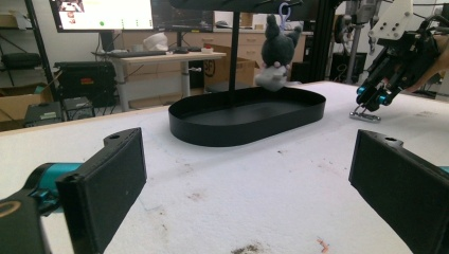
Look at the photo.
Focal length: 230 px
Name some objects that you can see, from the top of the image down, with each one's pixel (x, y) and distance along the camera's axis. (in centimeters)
- computer monitor: [69, 15], 133.8 cm
- computer monitor: [165, 17], 177.8 cm
- gray plush toy: [277, 50], 42.0 cm
- cardboard box: [216, 71], 243.6 cm
- black plastic crate: [93, 80], 218.7 cm
- white desk: [127, 91], 179.4 cm
- cardboard box: [15, 102], 180.6 cm
- white desk: [286, 192], 21.7 cm

